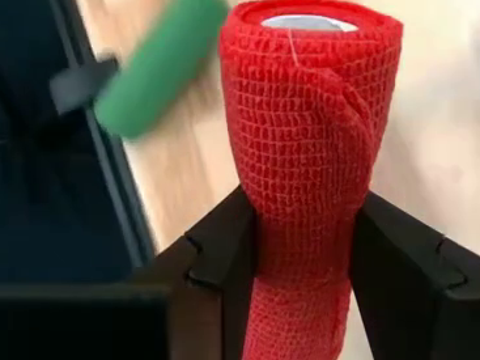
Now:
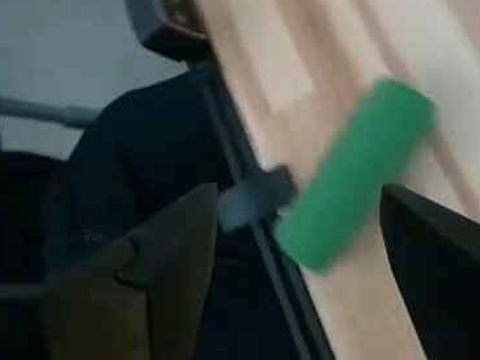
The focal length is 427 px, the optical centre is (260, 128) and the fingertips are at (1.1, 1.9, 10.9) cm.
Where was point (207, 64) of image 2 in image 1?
out of view
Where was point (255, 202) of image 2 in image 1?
[87, 85]
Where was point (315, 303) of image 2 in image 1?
[132, 171]
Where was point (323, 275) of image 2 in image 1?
[139, 148]
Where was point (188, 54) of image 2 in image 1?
out of view
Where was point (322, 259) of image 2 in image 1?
[138, 133]
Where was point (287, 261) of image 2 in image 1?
[113, 141]
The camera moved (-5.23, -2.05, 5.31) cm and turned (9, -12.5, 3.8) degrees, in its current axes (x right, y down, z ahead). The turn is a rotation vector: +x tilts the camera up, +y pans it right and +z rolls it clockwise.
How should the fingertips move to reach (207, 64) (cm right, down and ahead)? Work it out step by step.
Match in image 1: out of view, so can't triangulate
Depth ≈ 31.0 cm
Right of the camera = (x - centre x) × depth / focal length = (207 - 260) × 31.0 / 427 = -3.8 cm
Down from the camera = (y - centre y) × depth / focal length = (64 - 128) × 31.0 / 427 = -4.6 cm
Offset = (right, down, depth) - fingertips = (-3.8, -4.6, 31.0) - (1.1, 1.9, 10.9) = (-4.9, -6.5, 20.1) cm
Would closing now pinch that exact spot? no
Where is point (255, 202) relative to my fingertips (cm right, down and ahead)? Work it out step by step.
Match in image 1: (87, 85)
Lens distortion: small
With the camera's turn undone = (87, 85) rotated by (-9, 12.5, -3.8) degrees = (188, 161)
Shift in x = 188 - 255 = -67 px
Pixels from centre = 188 - 260 = -72 px
Depth = (focal length × move right - pixels from centre × move ahead) / shift = (427 × (-5.23) - (-72) × 5.31) / (-67) = (-2233.21 - (-382.32)) / (-67) = -1850.89 / (-67) = 27.6 cm
Right of the camera = (x - centre x) × depth / focal length = (255 - 260) × 27.6 / 427 = -0.3 cm
Down from the camera = (y - centre y) × depth / focal length = (202 - 128) × 27.6 / 427 = 4.8 cm
Offset = (right, down, depth) - fingertips = (-0.3, 4.8, 27.6) - (1.1, 1.9, 10.9) = (-1.4, 2.9, 16.7) cm
Would closing now pinch that exact spot? no
